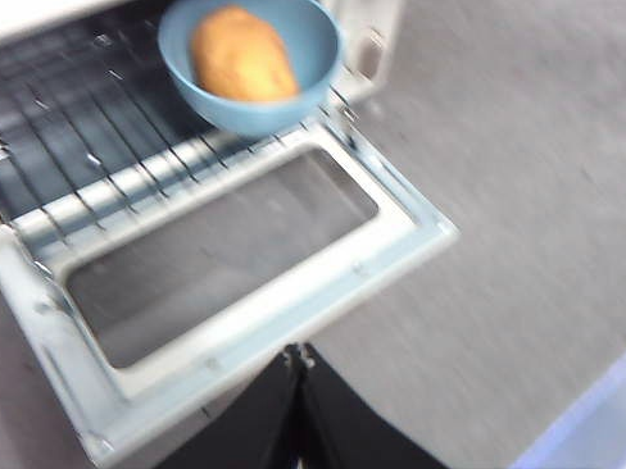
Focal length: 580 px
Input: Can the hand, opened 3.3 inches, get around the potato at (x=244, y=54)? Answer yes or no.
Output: yes
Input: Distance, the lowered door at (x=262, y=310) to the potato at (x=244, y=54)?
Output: 6.8 inches
